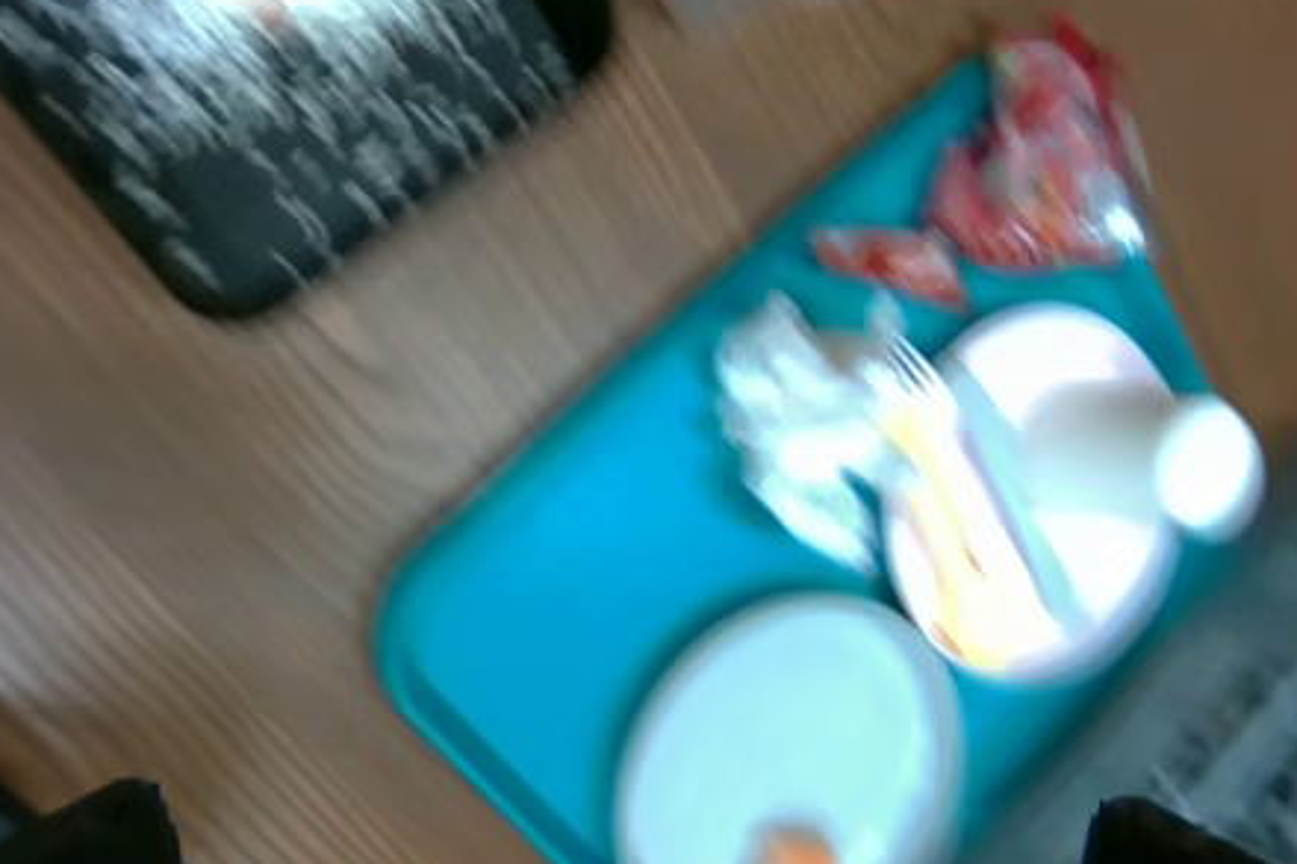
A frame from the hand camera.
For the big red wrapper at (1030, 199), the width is 8.9cm.
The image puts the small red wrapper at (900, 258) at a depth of 42.2cm.
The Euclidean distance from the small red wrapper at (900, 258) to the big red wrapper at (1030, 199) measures 7.3cm.
